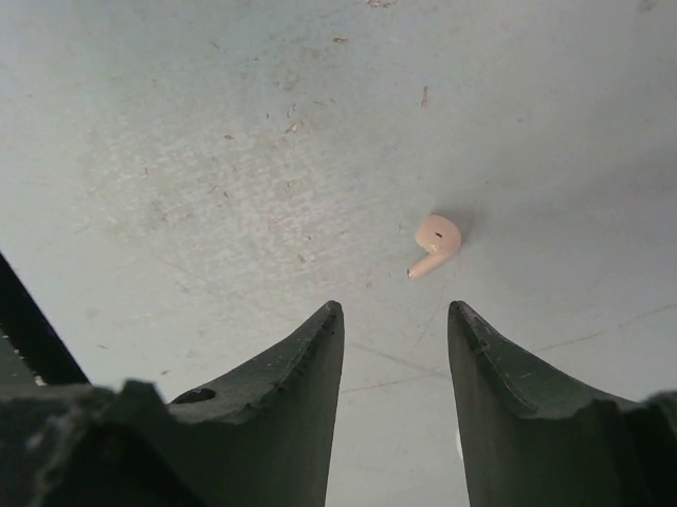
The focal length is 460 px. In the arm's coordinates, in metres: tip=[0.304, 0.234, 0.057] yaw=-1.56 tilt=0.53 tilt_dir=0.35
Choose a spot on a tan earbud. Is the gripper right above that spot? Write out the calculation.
Tan earbud: pixel (439, 238)
Going straight down, the gripper lands at: (417, 251)
Error right in the image: about 0.010 m
Error up in the image: about 0.009 m
Image right, in the arm's axes = (cos(yaw), sin(yaw)) = (cos(-1.56), sin(-1.56)) = (0.011, -1.000)
Image up, in the arm's axes = (-sin(yaw), cos(yaw)) = (1.000, 0.011)
Move = error right * image right + error up * image up = 0.010 * (0.011, -1.000) + 0.009 * (1.000, 0.011) = (0.009, -0.010) m
Target = tip + move = (0.304, 0.234) + (0.009, -0.010) = (0.313, 0.224) m
Distance to move = sqrt(0.009^2 + (-0.010)^2) = 0.013 m
Lined up (within 0.02 m)? 0.013 < 0.02, so yes
